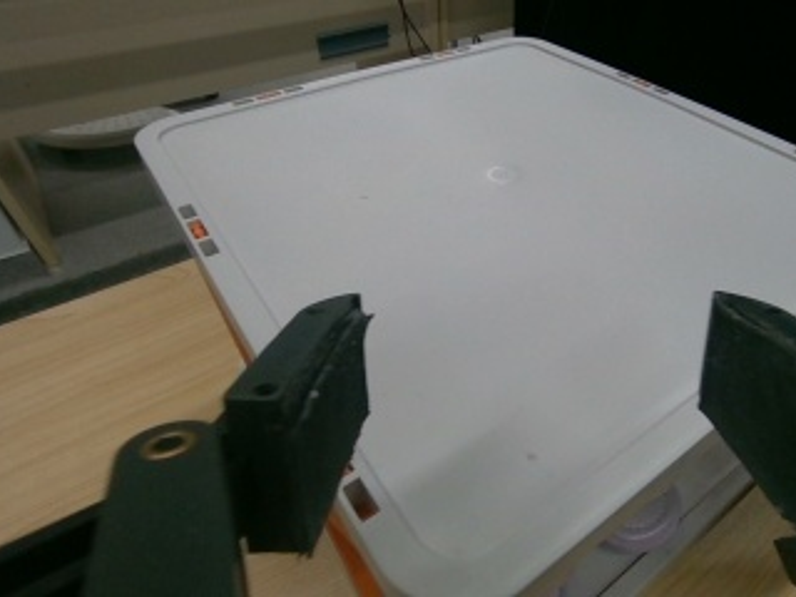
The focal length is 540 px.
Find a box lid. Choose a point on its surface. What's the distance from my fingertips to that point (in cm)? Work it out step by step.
Where the fingertips would meet: at (523, 334), depth ≈ 11.4 cm
Box lid: at (511, 249), depth ≈ 18.7 cm
Forward = object depth - fingertip depth = 18.7 - 11.4 = 7.3 cm
Right of the fingertips ≈ 0.2 cm
Down from the fingertips ≈ -2.4 cm
Straight-line distance = sqrt(forward^2 + right^2 + down^2) = sqrt(7.3^2 + 0.2^2 + (-2.4)^2) = 7.7 cm
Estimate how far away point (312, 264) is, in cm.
17.9
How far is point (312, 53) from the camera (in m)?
1.409
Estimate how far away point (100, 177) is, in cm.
161.1
